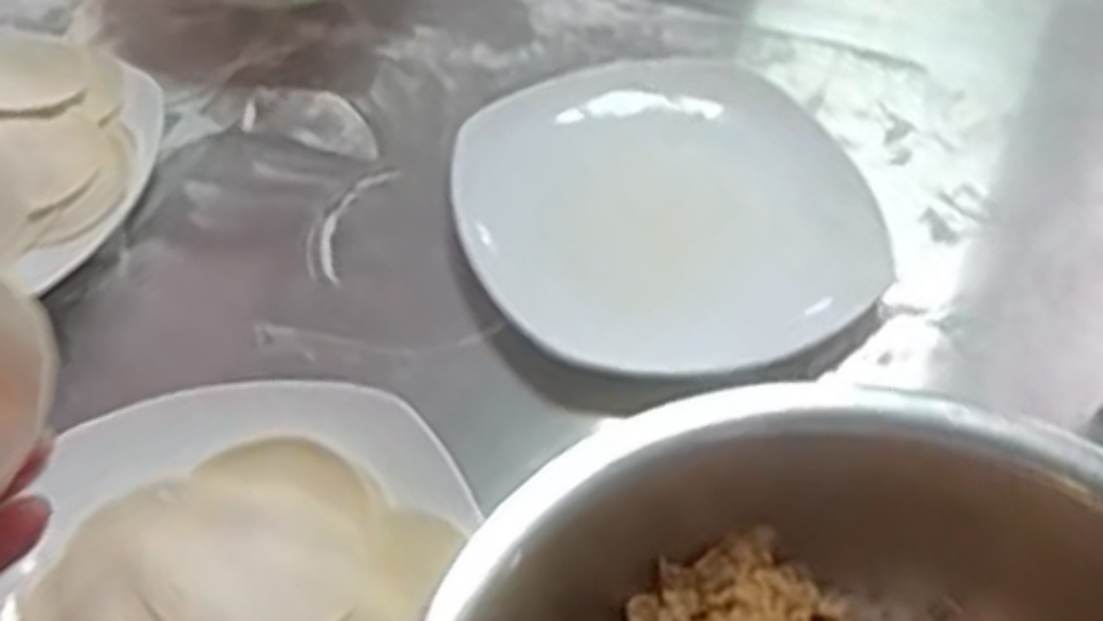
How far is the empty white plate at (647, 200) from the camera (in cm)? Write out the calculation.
Endpoints: (453, 222), (887, 225)
Actual size ≈ 19.3 cm
Apparent size = sqrt((887 - 453)^2 + (225 - 222)^2) = 434 px
Focal length ≈ 1350 px
Depth = focal length * actual size / apparent size = 1350 * 19.3 / 434 = 60.0 cm
